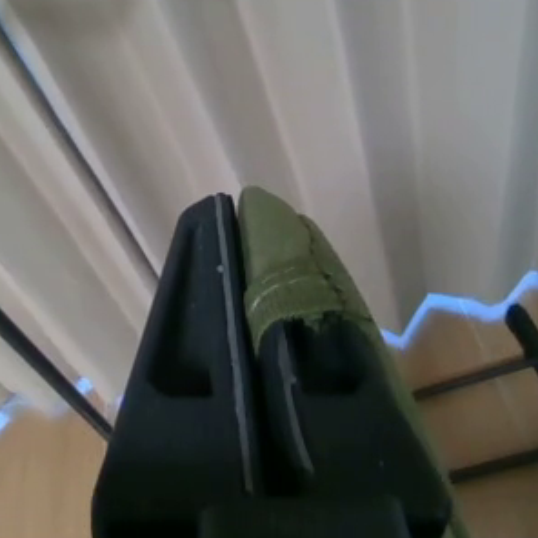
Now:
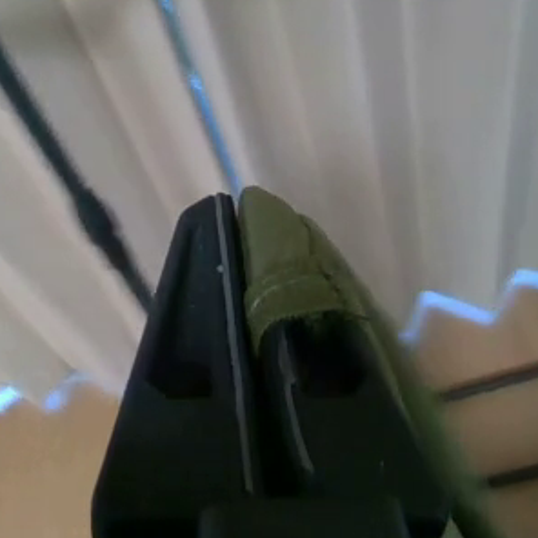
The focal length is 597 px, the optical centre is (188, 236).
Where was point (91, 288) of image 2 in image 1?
[12, 313]
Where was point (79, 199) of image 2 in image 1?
out of view
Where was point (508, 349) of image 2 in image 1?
[414, 367]
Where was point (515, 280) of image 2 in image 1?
[423, 300]
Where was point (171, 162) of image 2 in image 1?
[60, 195]
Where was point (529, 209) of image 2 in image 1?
[418, 232]
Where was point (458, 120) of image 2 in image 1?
[321, 150]
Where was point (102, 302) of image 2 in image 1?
[25, 327]
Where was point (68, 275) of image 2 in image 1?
out of view
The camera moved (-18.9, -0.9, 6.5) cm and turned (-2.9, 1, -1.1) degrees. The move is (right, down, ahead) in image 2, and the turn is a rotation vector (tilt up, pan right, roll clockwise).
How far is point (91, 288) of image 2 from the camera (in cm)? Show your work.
In image 1: (12, 313)
Lens distortion: small
Without the rotation = (12, 313) rotated by (2.9, -1, 1.1) degrees = (0, 279)
Disparity in x = 0 - 91 = -91 px
Pixels from centre = 0 - 188 = -188 px
Depth = (focal length · move right - pixels from centre · move ahead) / disparity = (597 · (-18.9) - (-188) · 6.5) / (-91) = (-11283.3 - (-1222)) / (-91) = -10061.3 / (-91) = 110.6 cm
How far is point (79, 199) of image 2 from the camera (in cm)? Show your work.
In image 1: out of view, so can't triangulate
Depth by eye ≈ 49.4 cm
